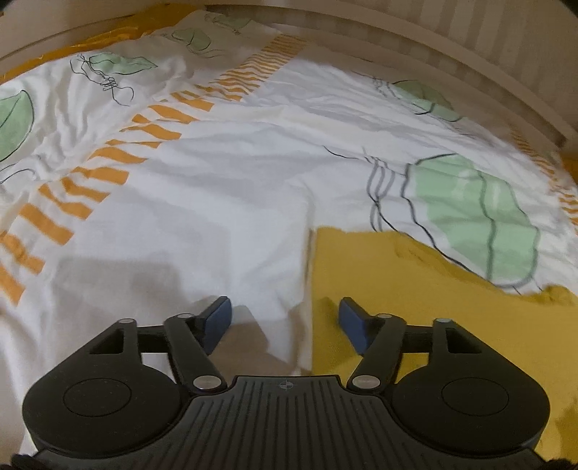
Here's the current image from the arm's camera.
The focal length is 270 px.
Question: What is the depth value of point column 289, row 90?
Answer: 41.0 cm

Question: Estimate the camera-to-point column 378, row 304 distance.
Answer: 15.3 cm

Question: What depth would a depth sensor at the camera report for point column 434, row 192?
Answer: 26.4 cm

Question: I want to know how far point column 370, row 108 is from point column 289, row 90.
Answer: 14.5 cm

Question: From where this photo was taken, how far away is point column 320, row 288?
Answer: 15.4 cm

